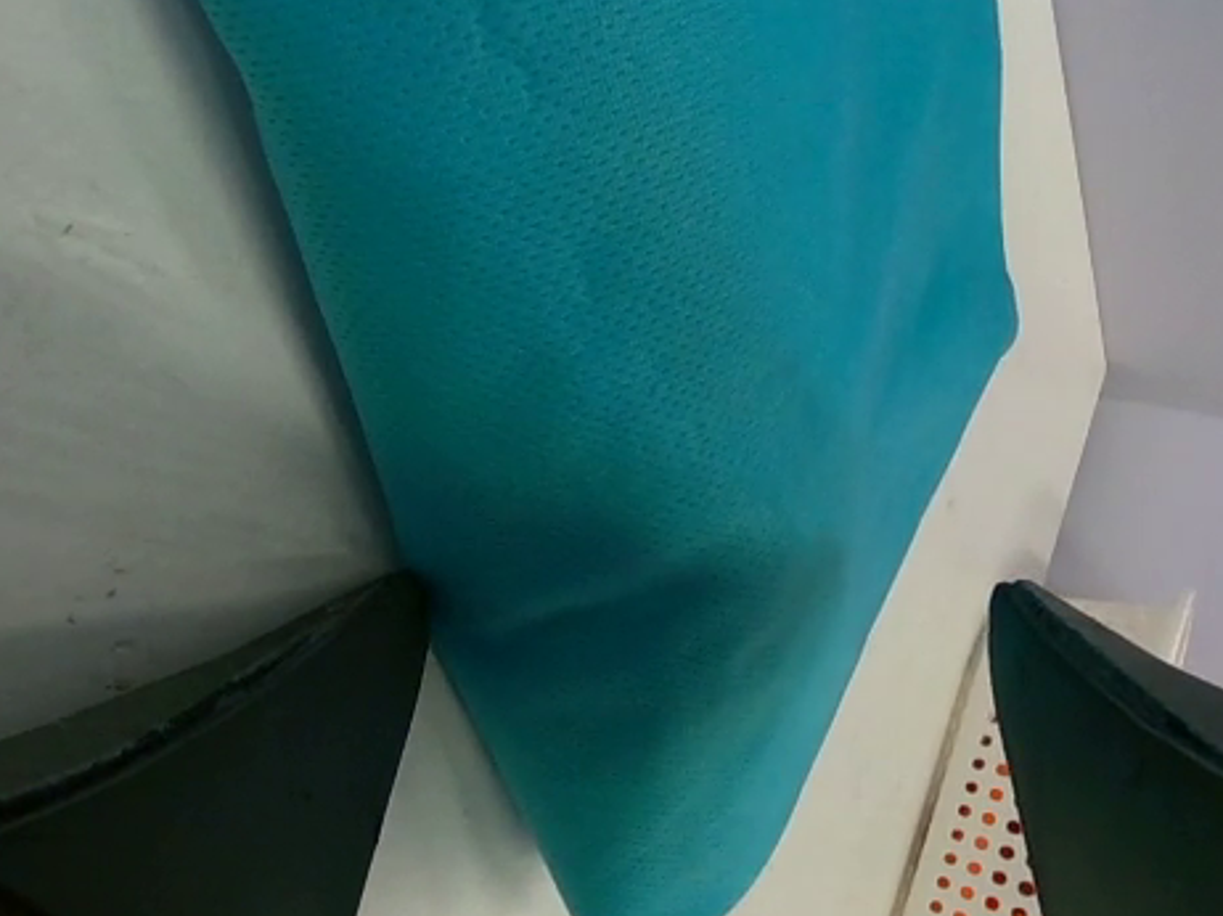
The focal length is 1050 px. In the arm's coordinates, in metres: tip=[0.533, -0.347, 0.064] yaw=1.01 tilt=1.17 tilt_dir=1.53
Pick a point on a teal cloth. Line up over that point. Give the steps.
Teal cloth: at (628, 112)
Going straight down, the gripper lands at: (708, 595)
Offset right in the picture ≈ -0.013 m
Offset up in the picture ≈ 0.065 m
Picture right, in the arm's axes = (cos(yaw), sin(yaw)) = (cos(1.01), sin(1.01)) = (0.532, 0.847)
Picture up, in the arm's axes = (-sin(yaw), cos(yaw)) = (-0.847, 0.532)
Move = offset right · picture right + offset up · picture up = -0.013 · (0.532, 0.847) + 0.065 · (-0.847, 0.532) = (-0.062, 0.024) m
New position = tip + move = (0.533, -0.347) + (-0.062, 0.024) = (0.471, -0.323) m
Distance to move = √((-0.062)² + 0.024²) = 0.066 m
Lined up to begin with (within 0.02 m)? 0.066 ≥ 0.02, so no
